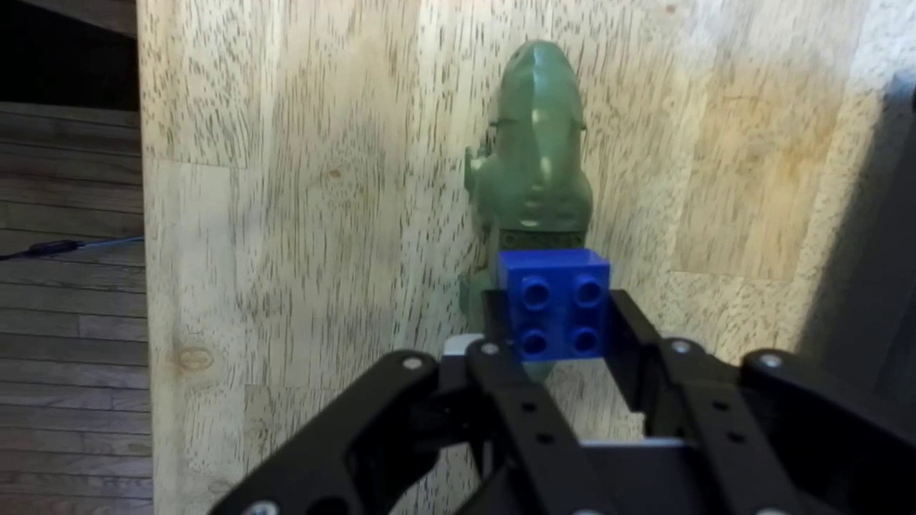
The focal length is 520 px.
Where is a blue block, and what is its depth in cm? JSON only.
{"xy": [555, 304], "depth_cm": 16.2}
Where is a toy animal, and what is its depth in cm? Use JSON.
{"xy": [536, 179], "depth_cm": 17.7}
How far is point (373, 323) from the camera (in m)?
0.242
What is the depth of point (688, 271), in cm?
25.4
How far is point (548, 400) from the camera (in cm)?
9.9
